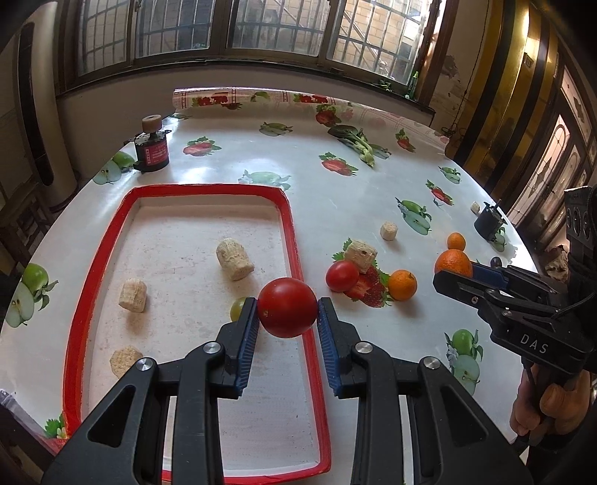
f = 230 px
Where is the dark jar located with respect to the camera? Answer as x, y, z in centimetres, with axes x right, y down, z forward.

(-22.1, -14.3, 31.2)

